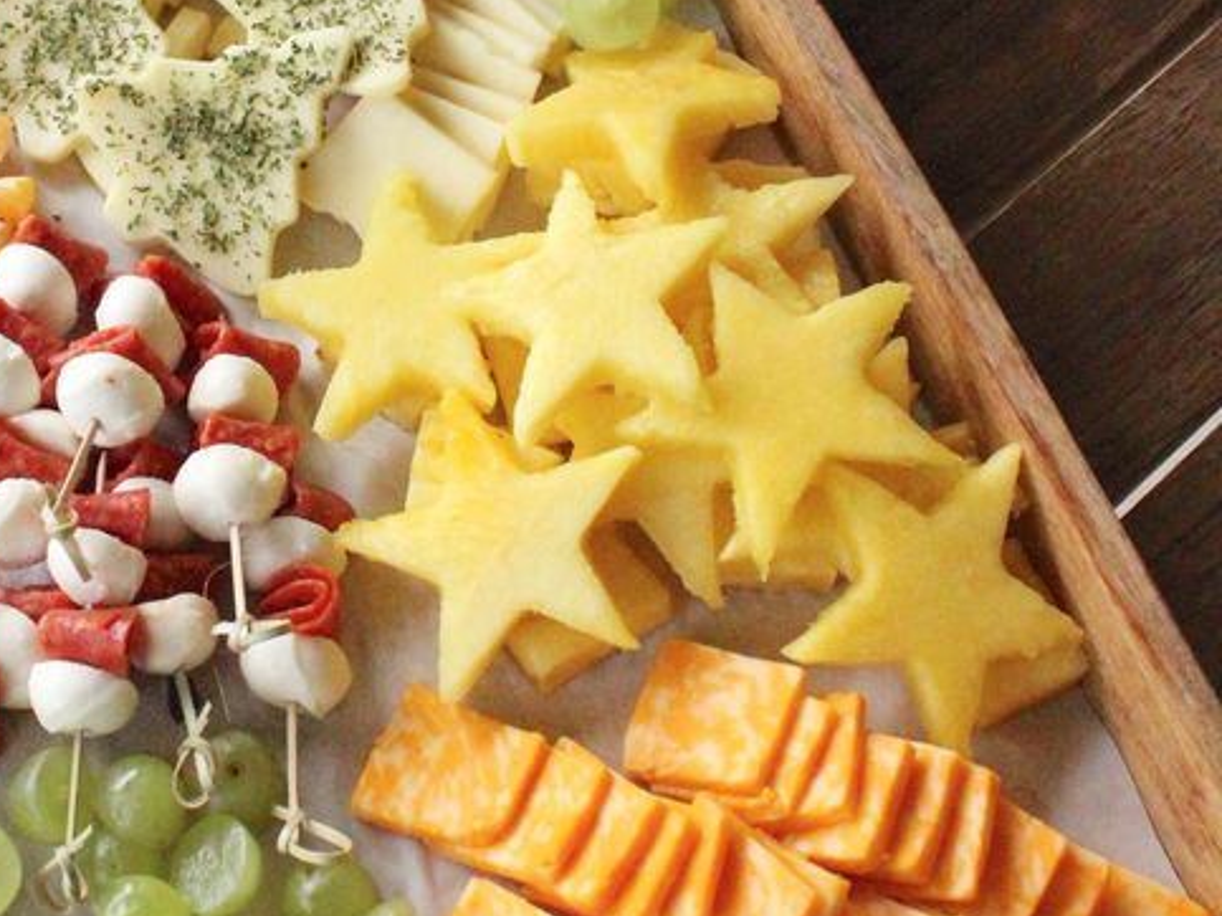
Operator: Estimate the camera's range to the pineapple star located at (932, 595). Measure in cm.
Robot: 91.4
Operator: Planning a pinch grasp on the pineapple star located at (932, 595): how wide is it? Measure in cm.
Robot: 6.8
